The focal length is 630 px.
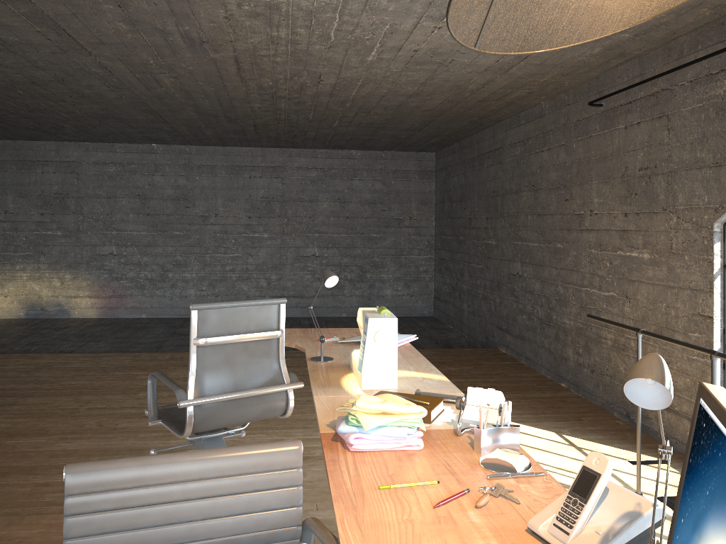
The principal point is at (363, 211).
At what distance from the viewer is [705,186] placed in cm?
357

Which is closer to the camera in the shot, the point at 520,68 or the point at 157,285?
the point at 520,68

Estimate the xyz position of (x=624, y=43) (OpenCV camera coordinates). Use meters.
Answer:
(1.66, -1.06, 3.96)

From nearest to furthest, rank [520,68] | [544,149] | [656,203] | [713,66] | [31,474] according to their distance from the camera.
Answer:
1. [31,474]
2. [713,66]
3. [656,203]
4. [520,68]
5. [544,149]

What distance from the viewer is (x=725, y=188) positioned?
3.41m

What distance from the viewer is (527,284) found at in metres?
6.12

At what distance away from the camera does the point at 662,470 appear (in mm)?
3478

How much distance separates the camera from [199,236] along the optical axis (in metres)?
9.46

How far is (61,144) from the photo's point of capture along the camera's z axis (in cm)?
923

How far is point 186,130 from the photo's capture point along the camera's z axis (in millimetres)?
7948

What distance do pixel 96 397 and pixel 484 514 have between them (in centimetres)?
423

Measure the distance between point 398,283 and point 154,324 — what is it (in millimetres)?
3664

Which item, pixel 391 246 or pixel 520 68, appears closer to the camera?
pixel 520 68

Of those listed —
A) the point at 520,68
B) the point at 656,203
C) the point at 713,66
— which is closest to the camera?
the point at 713,66

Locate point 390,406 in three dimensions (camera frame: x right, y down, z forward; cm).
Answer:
(7, 53, 171)

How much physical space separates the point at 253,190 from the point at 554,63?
5999 millimetres

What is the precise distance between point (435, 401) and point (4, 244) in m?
8.95

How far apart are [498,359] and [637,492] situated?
3220 millimetres

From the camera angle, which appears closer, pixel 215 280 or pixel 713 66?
pixel 713 66

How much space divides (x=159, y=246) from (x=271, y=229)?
1.69 meters

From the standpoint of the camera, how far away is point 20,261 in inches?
359

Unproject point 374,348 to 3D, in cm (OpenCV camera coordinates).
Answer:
(4, 51, 231)

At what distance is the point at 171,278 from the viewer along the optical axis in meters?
9.39
